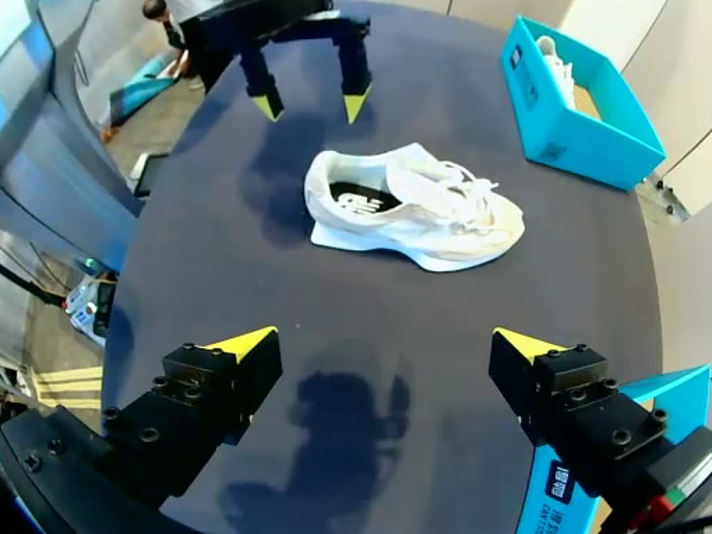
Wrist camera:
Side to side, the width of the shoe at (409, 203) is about 4.8 inches.
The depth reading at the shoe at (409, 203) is 11.7 inches.
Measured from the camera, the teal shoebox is 15.6 inches away.
